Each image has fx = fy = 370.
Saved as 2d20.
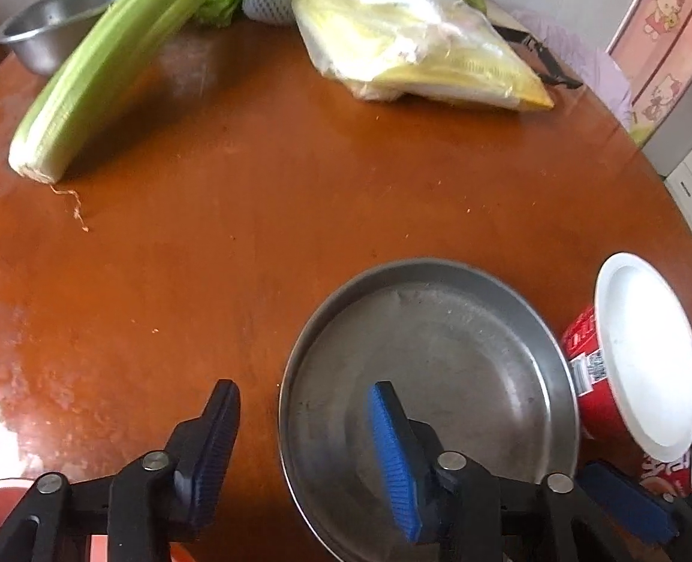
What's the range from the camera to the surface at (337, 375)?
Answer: 14.7 cm.
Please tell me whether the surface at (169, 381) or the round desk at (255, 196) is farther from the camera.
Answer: The round desk at (255, 196).
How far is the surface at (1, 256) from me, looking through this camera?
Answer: 13.7 cm.
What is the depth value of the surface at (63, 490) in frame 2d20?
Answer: 5.4 cm.
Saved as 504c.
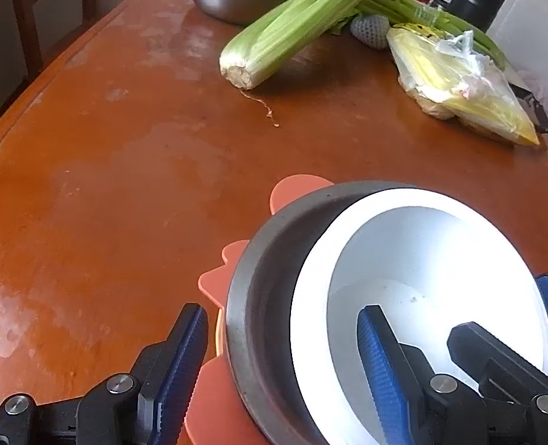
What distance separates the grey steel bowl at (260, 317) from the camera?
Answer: 10.9 cm.
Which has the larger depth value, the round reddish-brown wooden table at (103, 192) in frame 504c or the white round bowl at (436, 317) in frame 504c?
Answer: The round reddish-brown wooden table.
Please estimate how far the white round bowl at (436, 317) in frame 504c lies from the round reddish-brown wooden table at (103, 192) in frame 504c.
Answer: 19.4 cm.
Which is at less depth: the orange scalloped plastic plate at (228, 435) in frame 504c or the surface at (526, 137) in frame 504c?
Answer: The orange scalloped plastic plate at (228, 435) in frame 504c.
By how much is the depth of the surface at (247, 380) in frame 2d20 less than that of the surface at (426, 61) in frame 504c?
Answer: 23.2 cm.
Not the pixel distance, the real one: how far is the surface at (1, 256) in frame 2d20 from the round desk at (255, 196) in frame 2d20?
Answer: 15.2 cm.
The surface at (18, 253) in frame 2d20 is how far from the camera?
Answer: 14.1 cm.
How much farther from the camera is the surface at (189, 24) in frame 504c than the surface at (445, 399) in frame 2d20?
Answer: 21.4 cm.
